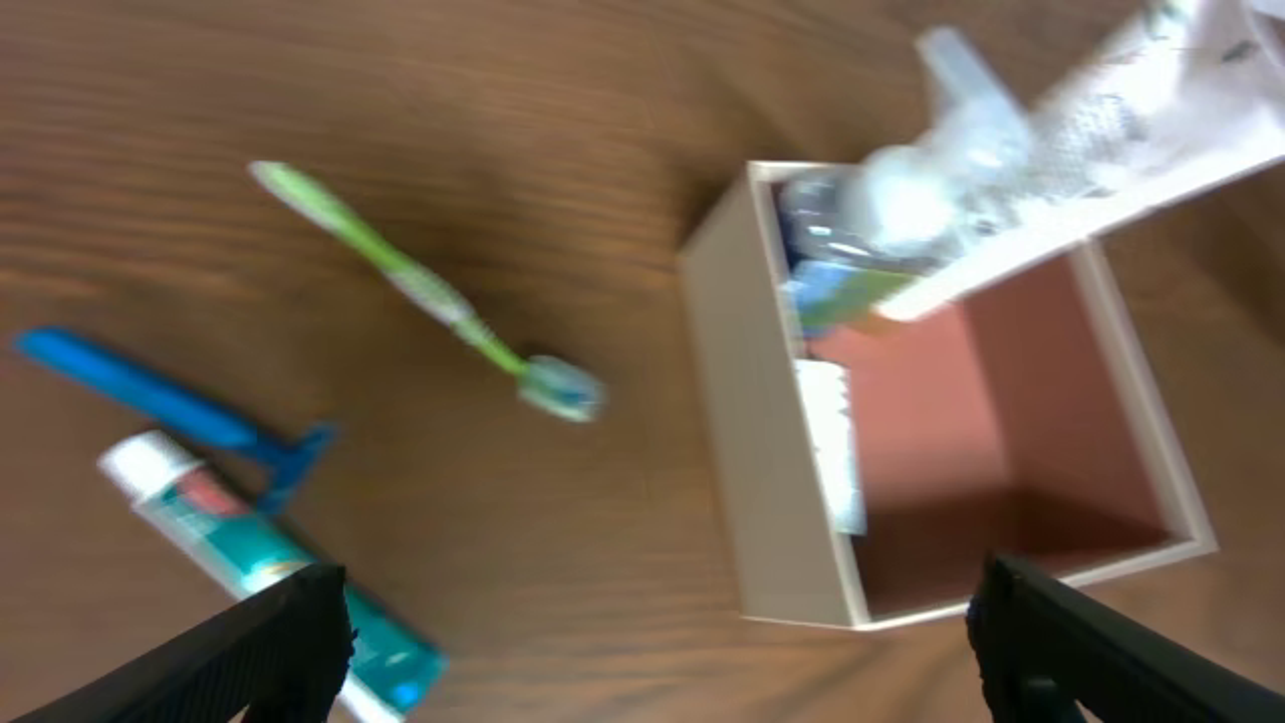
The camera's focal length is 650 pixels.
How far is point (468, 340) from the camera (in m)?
0.31
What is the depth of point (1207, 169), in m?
0.21
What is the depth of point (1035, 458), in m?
0.36
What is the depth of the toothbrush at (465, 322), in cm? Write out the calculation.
Physical span ~ 19.9 cm
Opposite edges: (249, 169), (595, 414)
Span in the image = sqrt((595 - 249)**2 + (414 - 169)**2) = 424 px
Distance = focal length * physical span / span in the image = 650 * 19.9 / 424 = 30.5 cm
